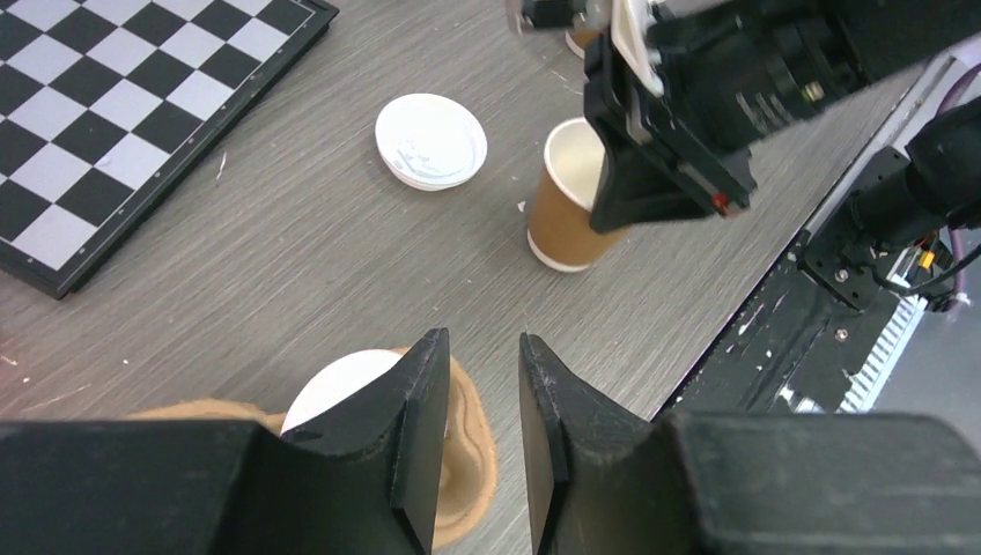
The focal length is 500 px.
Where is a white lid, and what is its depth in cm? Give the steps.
Pixel: (430, 138)
Edges: (391, 101), (467, 178)
Span in the image = √((467 - 391)² + (178 - 101)²) = 108 px
Actual span ≈ 9.0 cm
Depth = focal length × actual span / span in the image = 500 × 9.0 / 108 = 41.7 cm
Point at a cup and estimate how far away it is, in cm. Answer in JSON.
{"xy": [567, 245], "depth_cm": 36.4}
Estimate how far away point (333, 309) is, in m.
0.366
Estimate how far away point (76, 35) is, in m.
0.385
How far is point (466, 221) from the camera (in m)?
0.411
